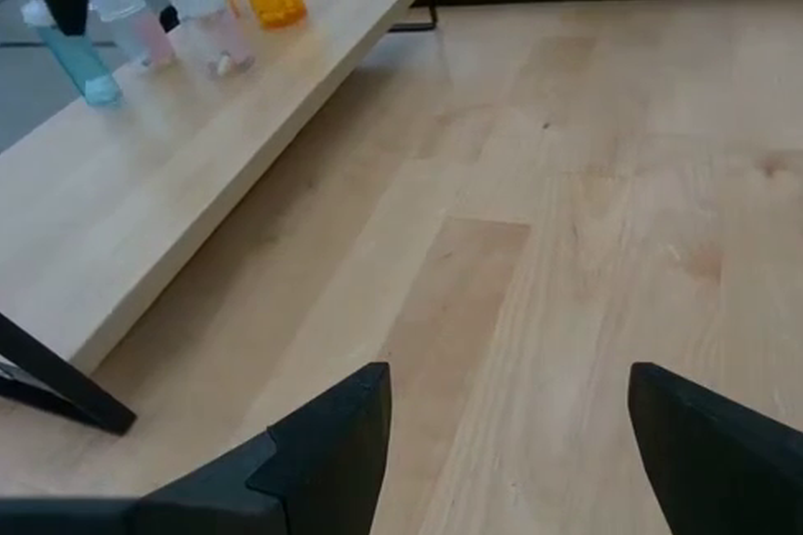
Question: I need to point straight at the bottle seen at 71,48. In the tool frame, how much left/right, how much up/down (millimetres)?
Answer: In the tool frame, pointing the fingers straight at the bottle seen at 71,48 calls for a shift of 246 millimetres left and 89 millimetres up.

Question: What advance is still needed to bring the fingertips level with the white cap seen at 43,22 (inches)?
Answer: Depth-wise, along the approach, the white cap seen at 43,22 lies in front of the fingers by 9.5 inches.

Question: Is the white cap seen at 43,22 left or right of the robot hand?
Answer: The lateral correction needed for the white cap seen at 43,22 is to the left.

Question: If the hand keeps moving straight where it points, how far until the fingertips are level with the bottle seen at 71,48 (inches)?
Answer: The approach-axis offset between the TCP and the bottle seen at 71,48 is 10.1 inches.

